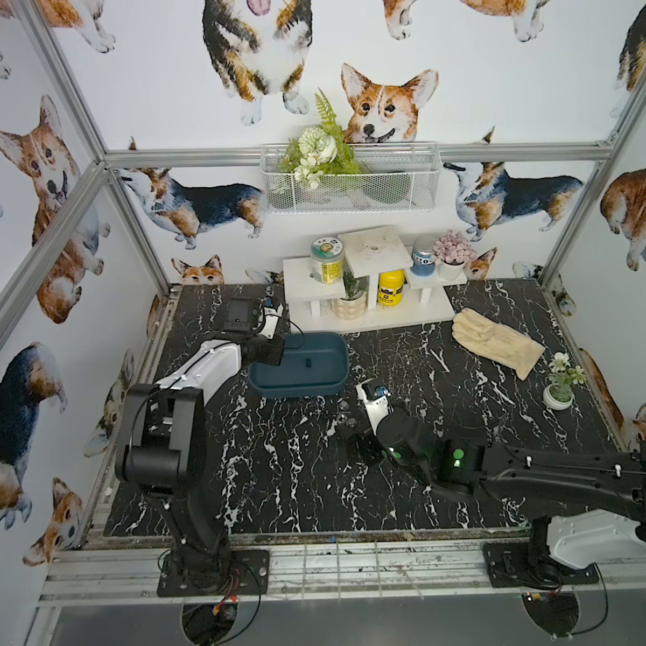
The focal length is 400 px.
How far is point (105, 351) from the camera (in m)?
0.76
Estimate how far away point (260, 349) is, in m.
0.83
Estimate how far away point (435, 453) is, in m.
0.59
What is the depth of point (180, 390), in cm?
52.2
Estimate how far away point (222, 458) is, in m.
0.90
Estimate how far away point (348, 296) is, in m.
1.12
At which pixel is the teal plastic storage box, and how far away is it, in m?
(317, 365), 1.054 m
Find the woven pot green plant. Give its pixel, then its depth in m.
(352, 306), 1.081 m
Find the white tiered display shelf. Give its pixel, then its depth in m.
(379, 285), 1.098 m
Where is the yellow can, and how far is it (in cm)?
(392, 283), 109.5 cm
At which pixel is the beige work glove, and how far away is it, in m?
(508, 348), 1.084 m
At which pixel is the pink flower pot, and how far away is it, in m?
(451, 253), 0.946 m
